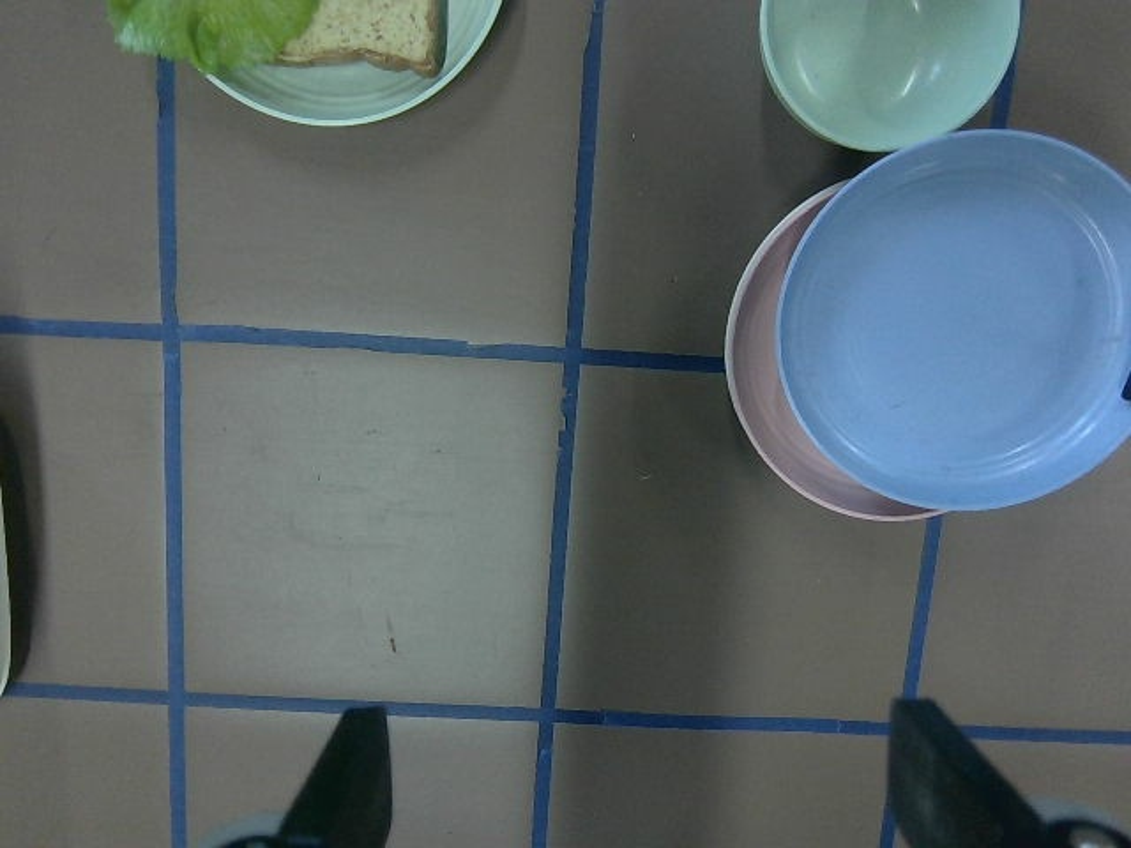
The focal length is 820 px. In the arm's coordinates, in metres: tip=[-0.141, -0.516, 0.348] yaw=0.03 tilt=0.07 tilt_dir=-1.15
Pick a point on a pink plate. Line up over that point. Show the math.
Pink plate: pixel (787, 449)
Where the gripper would land: (575, 423)
Gap right in the picture: about 0.128 m
Gap up in the picture: about -0.014 m
Picture right, in the arm's axes = (cos(yaw), sin(yaw)) = (cos(0.03), sin(0.03)) = (1.000, 0.030)
Picture up, in the arm's axes = (-sin(yaw), cos(yaw)) = (-0.030, 1.000)
Move = gap right * picture right + gap up * picture up = 0.128 * (1.000, 0.030) + (-0.014) * (-0.030, 1.000) = (0.128, -0.010) m
Target = tip + move = (-0.141, -0.516) + (0.128, -0.010) = (-0.013, -0.526) m
Length of the move = sqrt(0.128^2 + (-0.010)^2) = 0.128 m
Already lined up (within 0.02 m)? 0.128 >= 0.02, so no
